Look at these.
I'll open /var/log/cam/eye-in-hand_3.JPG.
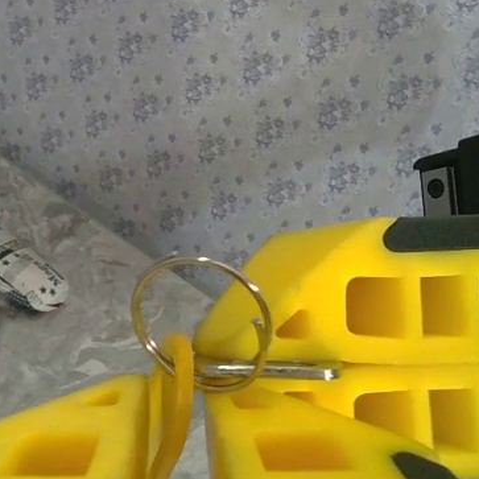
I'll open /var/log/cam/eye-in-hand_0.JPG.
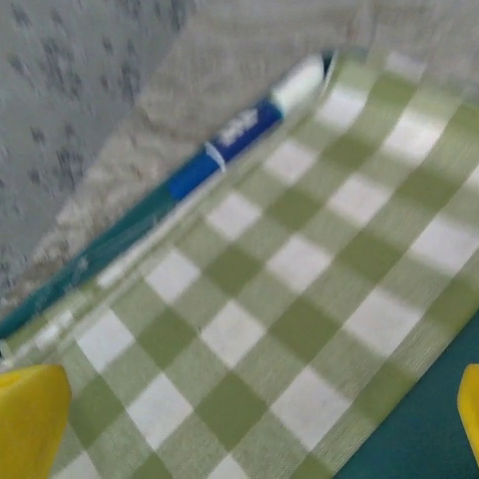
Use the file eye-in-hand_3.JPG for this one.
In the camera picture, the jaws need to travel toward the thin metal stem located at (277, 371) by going up.
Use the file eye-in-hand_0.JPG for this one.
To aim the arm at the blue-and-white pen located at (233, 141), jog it one inch left and one inch up.
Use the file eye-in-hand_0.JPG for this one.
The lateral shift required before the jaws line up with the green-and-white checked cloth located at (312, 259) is one inch right.
